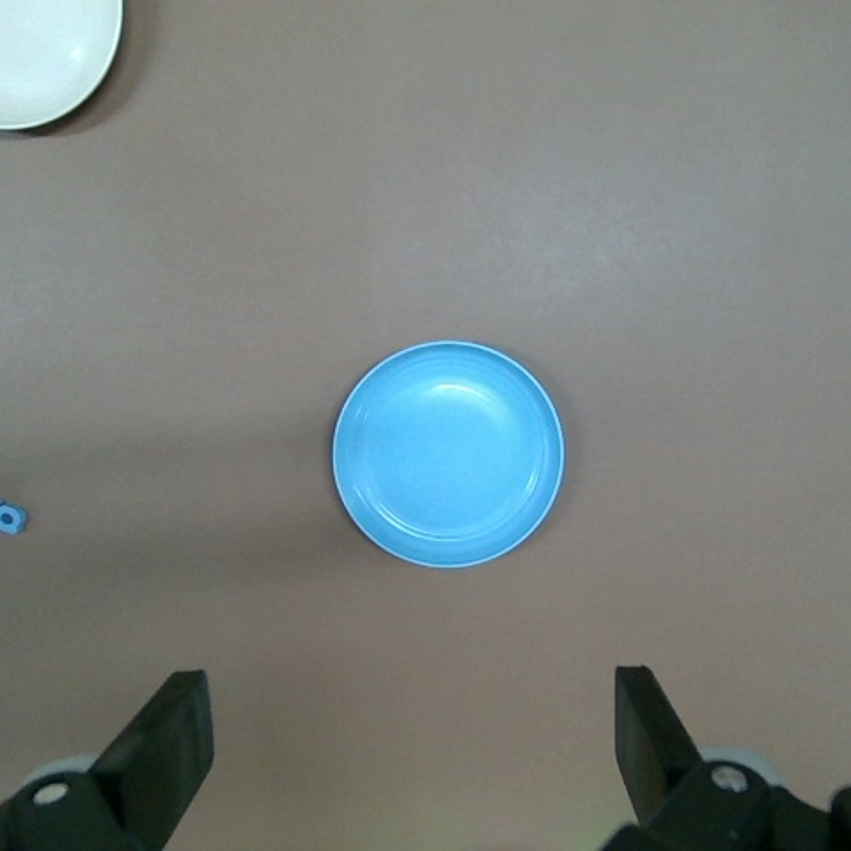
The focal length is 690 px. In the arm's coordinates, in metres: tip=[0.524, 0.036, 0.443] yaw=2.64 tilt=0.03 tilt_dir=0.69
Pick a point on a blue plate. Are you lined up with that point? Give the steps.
Blue plate: at (449, 452)
Where the gripper would land: (448, 422)
Offset right in the picture ~ 0.000 m
Offset up in the picture ~ -0.027 m
Picture right, in the arm's axes = (cos(yaw), sin(yaw)) = (cos(2.64), sin(2.64)) = (-0.877, 0.481)
Picture up, in the arm's axes = (-sin(yaw), cos(yaw)) = (-0.481, -0.877)
Move = offset right * picture right + offset up * picture up = 0.000 * (-0.877, 0.481) + (-0.027) * (-0.481, -0.877) = (0.013, 0.024) m
Goal = tip + move = (0.524, 0.036) + (0.013, 0.024) = (0.537, 0.060) m
Distance to move = sqrt(0.013**2 + 0.024**2) = 0.027 m
Lined up (within 0.02 m)? 0.027 >= 0.02, so no
